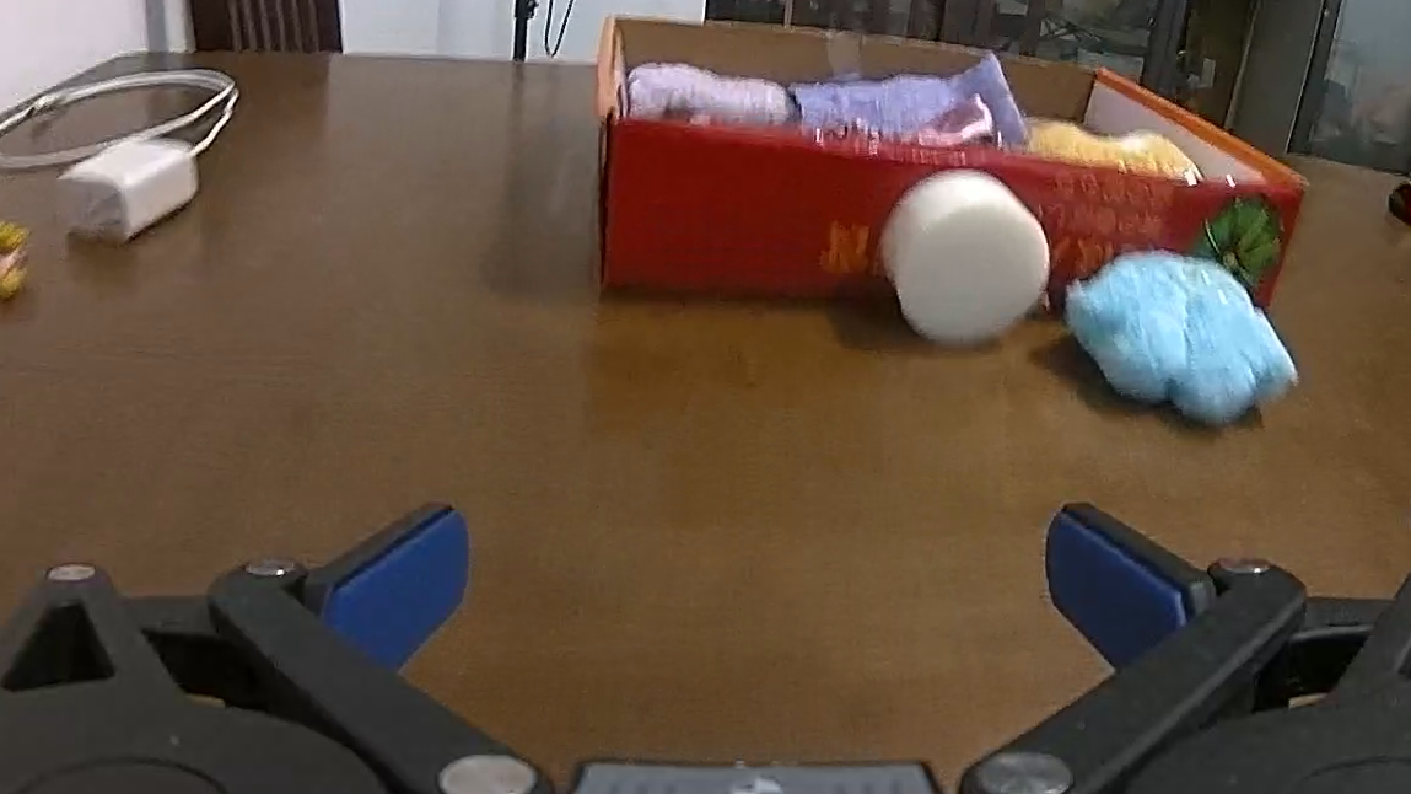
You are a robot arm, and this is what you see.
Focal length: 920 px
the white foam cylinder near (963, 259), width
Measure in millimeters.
60 mm wide.
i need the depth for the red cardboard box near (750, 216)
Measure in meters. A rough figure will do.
It's roughly 0.34 m from the lens.
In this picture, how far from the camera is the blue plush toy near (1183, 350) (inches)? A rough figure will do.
It's roughly 12 in from the lens.
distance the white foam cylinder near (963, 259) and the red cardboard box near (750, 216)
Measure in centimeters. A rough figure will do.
Around 8 cm, point to point.
